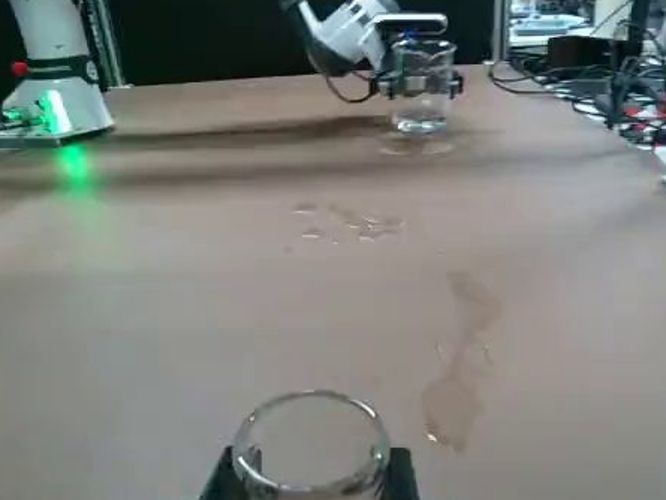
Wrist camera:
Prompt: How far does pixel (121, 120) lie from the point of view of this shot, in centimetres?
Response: 133.0 cm.

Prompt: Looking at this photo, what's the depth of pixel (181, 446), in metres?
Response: 0.344 m.

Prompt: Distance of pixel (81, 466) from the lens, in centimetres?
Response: 33.5 cm.

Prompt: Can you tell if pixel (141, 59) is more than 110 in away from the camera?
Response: No.

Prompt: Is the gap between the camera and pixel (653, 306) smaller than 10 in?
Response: No.

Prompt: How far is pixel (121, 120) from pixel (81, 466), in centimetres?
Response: 112.8 cm.

